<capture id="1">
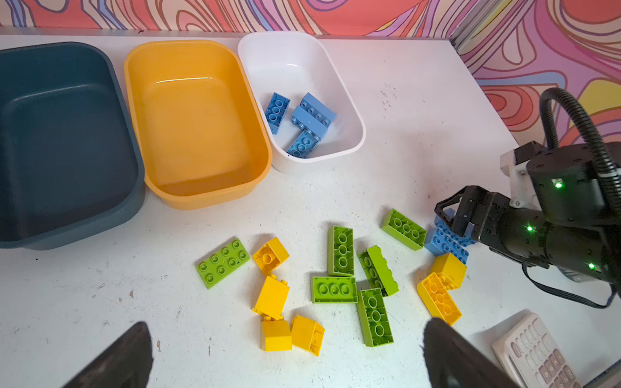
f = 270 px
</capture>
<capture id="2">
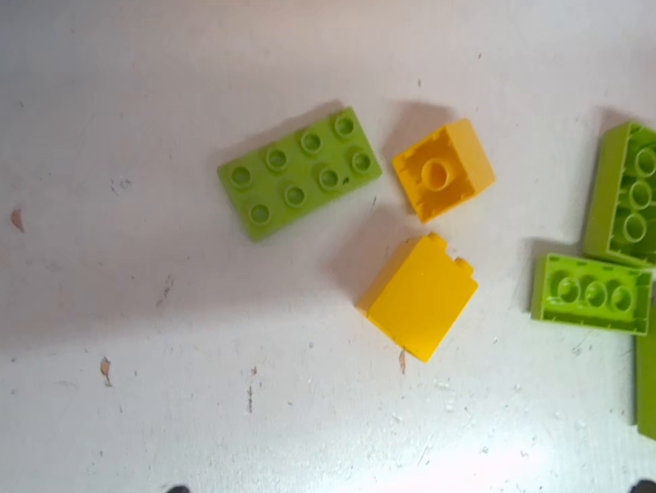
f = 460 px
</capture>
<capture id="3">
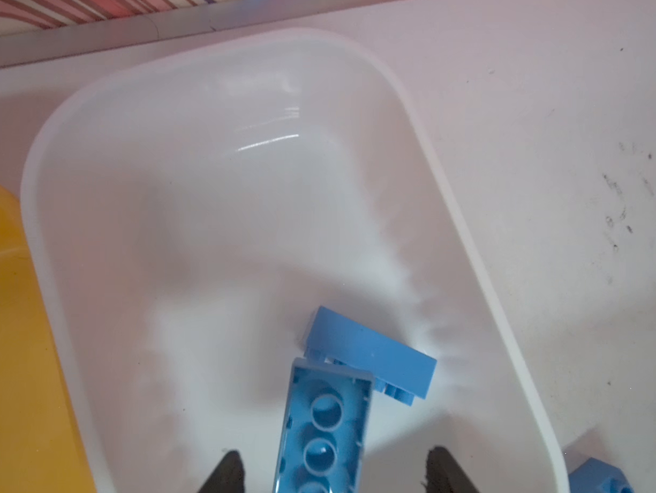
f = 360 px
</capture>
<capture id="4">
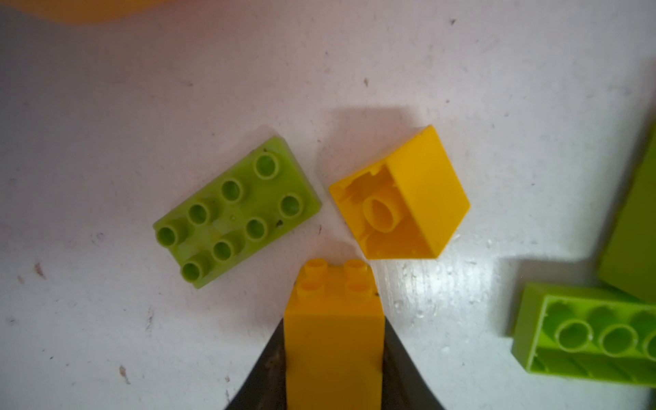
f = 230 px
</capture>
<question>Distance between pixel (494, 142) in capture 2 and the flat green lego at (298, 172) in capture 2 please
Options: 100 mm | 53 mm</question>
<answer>100 mm</answer>
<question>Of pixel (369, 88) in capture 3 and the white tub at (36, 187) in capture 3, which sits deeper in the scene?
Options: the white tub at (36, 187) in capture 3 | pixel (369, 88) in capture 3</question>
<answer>pixel (369, 88) in capture 3</answer>
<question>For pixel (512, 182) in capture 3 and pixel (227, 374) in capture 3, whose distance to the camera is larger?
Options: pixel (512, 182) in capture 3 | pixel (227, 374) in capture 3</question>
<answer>pixel (512, 182) in capture 3</answer>
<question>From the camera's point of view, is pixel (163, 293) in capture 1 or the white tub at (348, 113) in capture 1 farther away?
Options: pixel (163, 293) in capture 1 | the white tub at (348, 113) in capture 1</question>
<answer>the white tub at (348, 113) in capture 1</answer>
